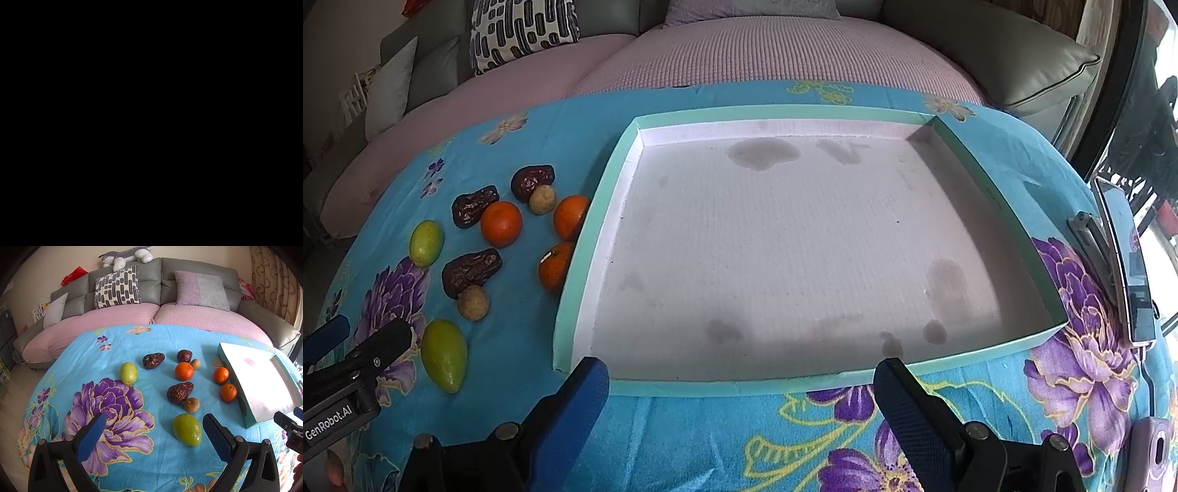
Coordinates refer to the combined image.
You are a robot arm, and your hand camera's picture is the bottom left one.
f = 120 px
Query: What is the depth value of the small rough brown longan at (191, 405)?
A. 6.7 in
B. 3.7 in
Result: A.
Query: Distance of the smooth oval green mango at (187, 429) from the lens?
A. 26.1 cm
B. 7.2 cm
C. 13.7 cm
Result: C.
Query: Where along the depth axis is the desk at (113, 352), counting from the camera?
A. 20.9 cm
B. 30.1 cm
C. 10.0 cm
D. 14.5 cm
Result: B.
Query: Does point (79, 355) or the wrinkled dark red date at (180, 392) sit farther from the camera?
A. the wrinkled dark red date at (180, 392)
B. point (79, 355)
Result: B.
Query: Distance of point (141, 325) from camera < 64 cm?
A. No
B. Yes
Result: B.
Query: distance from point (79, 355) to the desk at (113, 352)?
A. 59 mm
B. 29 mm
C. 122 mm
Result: C.
